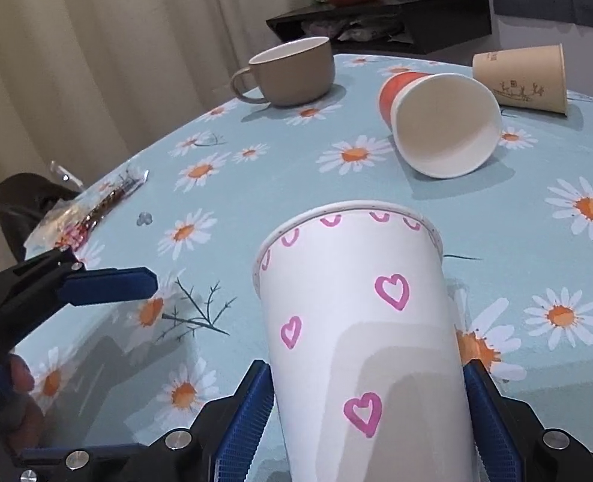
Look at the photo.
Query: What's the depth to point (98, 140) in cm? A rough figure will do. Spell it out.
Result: One hundred six centimetres.
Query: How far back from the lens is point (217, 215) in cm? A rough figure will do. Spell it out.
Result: Twenty-nine centimetres.
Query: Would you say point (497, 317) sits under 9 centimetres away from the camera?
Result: Nope.
